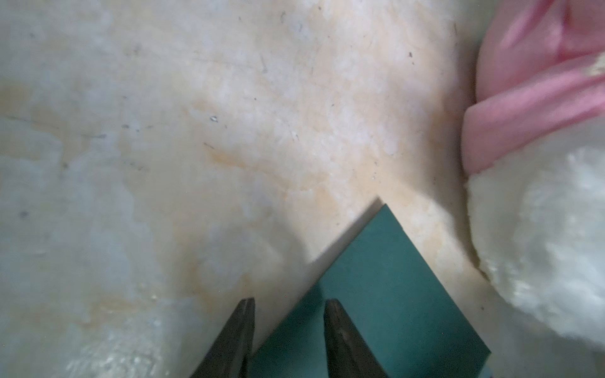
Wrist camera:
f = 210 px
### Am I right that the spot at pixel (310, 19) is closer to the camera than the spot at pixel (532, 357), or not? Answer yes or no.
yes

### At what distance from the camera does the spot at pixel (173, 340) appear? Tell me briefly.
Estimated at 3.2 inches.

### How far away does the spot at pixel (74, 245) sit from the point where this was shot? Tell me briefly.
It's roughly 3.0 inches from the lens.

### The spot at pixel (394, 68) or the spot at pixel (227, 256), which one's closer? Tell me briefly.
That would be the spot at pixel (227, 256).

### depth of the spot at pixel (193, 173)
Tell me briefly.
I'd say 3.6 inches.

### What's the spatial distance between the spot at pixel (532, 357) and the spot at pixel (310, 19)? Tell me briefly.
It's about 10.3 inches.

